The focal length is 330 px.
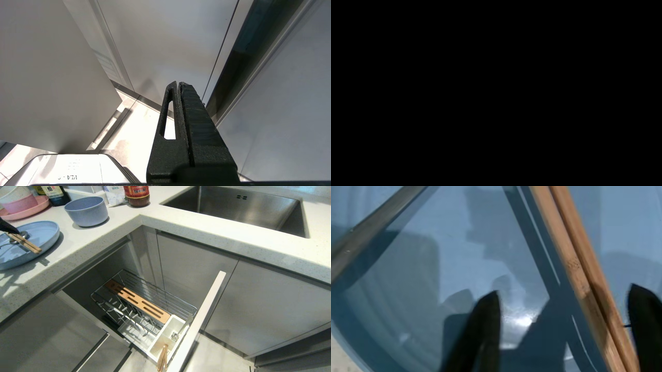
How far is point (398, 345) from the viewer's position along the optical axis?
0.506 ft

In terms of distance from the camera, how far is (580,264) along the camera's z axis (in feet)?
0.47

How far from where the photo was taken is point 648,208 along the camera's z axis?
182 mm

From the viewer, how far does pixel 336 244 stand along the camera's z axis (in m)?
0.15

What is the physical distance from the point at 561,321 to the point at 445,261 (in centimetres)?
6.7

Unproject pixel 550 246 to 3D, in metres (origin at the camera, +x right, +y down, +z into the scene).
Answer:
(0.029, -0.017, 0.178)

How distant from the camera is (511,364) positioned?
0.16 metres

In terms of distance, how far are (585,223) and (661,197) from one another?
1.82 inches

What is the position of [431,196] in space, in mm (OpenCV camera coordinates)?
(-32, -41, 177)

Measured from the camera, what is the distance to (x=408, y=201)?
169mm

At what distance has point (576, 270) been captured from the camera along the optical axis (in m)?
0.14

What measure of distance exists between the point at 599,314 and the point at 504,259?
0.06 meters

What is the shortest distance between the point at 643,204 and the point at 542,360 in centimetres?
10.6

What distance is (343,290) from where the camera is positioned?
155 mm

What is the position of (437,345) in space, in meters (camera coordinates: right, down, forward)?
(-0.028, 0.032, 0.160)

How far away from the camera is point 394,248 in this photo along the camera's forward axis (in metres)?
0.17
